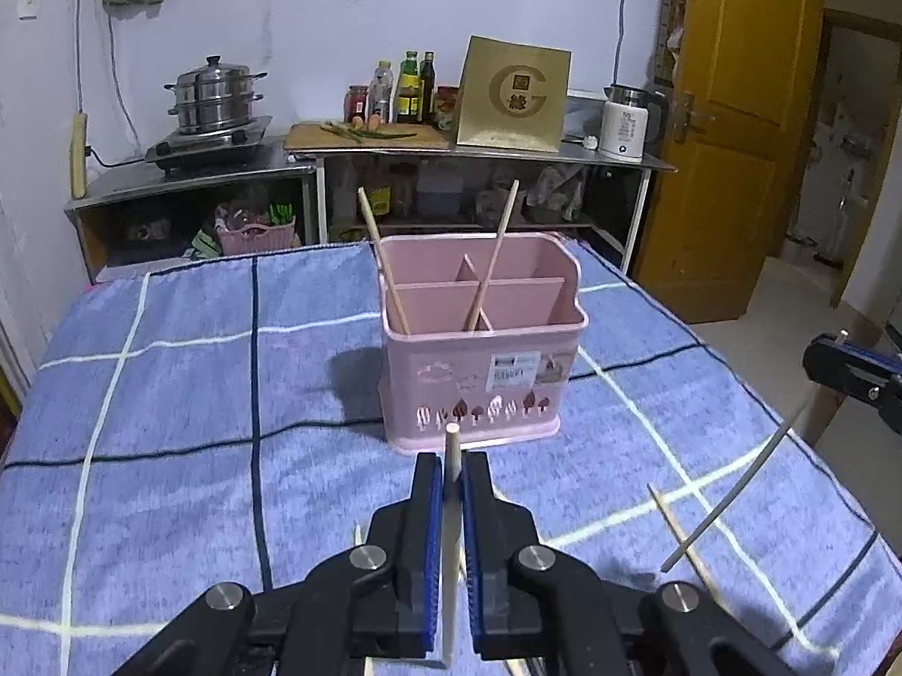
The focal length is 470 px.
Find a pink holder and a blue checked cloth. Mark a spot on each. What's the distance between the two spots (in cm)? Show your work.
Pink holder: at (499, 378), depth ≈ 33.9 cm
Blue checked cloth: at (202, 436), depth ≈ 34.4 cm
Difference in the image plane ≈ 25.0 cm
Depth difference = 34.4 - 33.9 = 0.5 cm
Distance = sqrt(difference in the image plane^2 + depth difference^2) = sqrt(25.0^2 + 0.5^2) = 25.0 cm
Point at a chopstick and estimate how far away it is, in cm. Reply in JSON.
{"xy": [394, 310], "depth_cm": 32.9}
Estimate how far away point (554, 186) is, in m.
1.565
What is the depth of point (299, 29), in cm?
122.1
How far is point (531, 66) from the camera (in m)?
1.063
